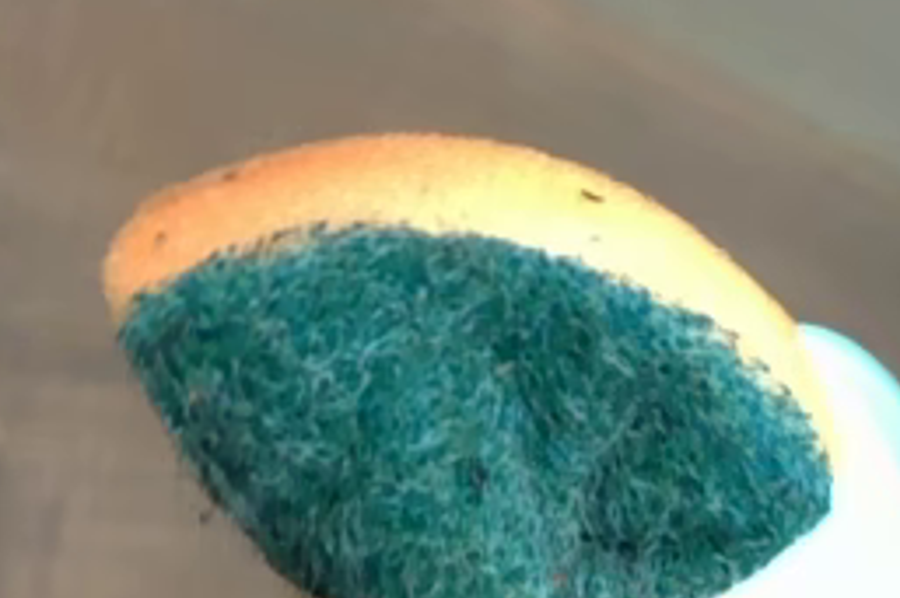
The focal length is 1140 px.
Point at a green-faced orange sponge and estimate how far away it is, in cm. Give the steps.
Pixel: (481, 382)
Edges: (259, 547), (726, 257)
Apparent span = sqrt((726 - 259)^2 + (547 - 257)^2) = 550 px
True span ≈ 3.8 cm
Depth = focal length * true span / apparent span = 1140 * 3.8 / 550 = 7.9 cm
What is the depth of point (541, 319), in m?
0.07
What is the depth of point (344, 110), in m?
0.41
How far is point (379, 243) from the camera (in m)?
0.07
